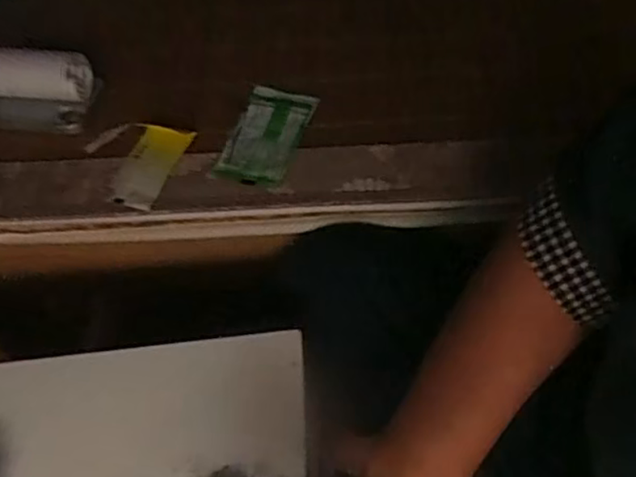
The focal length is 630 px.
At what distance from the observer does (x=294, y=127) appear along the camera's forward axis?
1.946 ft

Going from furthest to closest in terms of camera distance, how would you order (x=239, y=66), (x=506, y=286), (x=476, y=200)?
(x=239, y=66), (x=476, y=200), (x=506, y=286)

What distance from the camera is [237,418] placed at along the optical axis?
453 millimetres

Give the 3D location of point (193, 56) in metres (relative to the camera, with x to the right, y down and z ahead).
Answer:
(-0.133, -0.199, 0.699)

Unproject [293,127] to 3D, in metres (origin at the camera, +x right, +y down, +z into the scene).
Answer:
(-0.021, -0.105, 0.593)

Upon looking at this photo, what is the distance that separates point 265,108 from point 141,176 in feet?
0.429

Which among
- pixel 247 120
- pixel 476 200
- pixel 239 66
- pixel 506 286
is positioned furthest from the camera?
pixel 239 66

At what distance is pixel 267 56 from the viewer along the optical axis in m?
0.662

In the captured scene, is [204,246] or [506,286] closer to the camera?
[506,286]

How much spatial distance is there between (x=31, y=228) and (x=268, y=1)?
11.90 inches

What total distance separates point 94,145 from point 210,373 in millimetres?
262

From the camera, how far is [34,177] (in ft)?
1.950

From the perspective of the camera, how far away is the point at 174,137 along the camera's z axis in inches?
23.01

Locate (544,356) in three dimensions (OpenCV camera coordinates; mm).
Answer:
(132, 69, 354)

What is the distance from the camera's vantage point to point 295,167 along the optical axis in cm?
56.6

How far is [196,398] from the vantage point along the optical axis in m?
0.463

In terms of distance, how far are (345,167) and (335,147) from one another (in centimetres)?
2.5

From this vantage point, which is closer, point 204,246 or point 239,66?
point 204,246

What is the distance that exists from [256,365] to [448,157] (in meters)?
0.249

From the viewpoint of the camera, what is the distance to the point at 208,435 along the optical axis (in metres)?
0.450

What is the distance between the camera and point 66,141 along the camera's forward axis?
0.620m

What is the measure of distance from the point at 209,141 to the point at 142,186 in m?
0.074

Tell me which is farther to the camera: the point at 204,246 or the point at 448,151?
the point at 204,246
